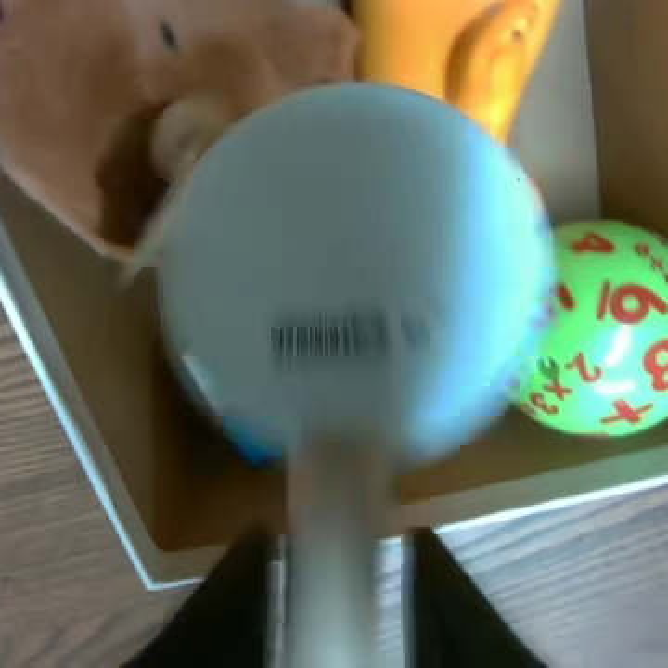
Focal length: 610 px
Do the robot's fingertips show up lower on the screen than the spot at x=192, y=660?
No.
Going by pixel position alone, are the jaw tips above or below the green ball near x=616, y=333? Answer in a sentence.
In the photo, the jaw tips are below the green ball near x=616, y=333.
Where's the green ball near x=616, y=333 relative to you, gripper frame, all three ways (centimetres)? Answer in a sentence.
7.0 centimeters to the right, 0.5 centimeters up and 6.8 centimeters forward to get there.
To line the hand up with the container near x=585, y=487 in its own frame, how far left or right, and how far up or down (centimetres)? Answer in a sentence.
The alignment correction needed for the container near x=585, y=487 in gripper coordinates is 6.8 centimeters to the right and 4.0 centimeters down.
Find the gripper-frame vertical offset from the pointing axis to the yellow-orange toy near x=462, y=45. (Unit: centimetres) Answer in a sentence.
Nudge it 7.2 centimeters up.
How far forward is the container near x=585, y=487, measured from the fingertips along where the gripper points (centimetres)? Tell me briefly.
The container near x=585, y=487: 6.2 centimeters.
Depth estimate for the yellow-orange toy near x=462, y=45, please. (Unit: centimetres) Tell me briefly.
Estimated at 15.4 centimeters.
